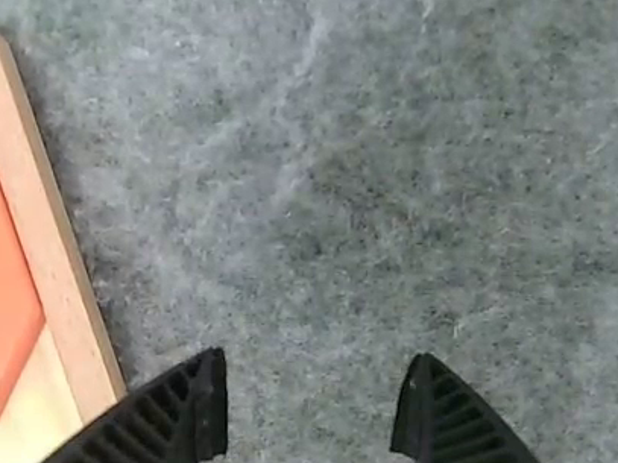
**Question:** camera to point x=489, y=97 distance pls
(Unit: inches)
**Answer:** 6.7 inches.

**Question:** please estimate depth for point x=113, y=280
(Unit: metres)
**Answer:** 0.168 metres.

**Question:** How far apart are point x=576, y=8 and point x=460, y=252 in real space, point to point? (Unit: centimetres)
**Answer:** 6.3 centimetres.

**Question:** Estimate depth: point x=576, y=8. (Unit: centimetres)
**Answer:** 17.0 centimetres.

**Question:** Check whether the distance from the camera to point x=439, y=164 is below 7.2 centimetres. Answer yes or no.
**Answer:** No.

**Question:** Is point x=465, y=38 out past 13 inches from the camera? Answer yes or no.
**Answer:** No.

